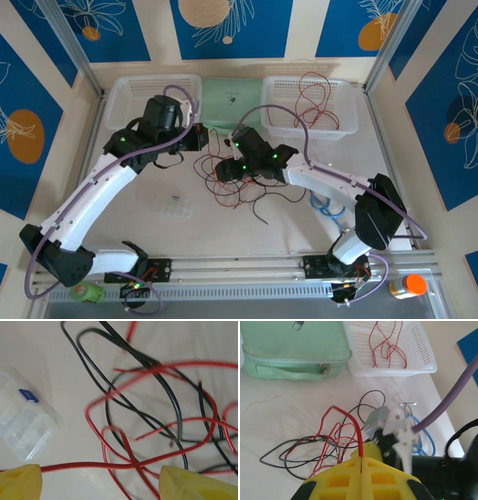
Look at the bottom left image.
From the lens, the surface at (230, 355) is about eight inches away.
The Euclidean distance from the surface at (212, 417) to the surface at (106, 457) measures five inches.
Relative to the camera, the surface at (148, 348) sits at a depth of nine inches.
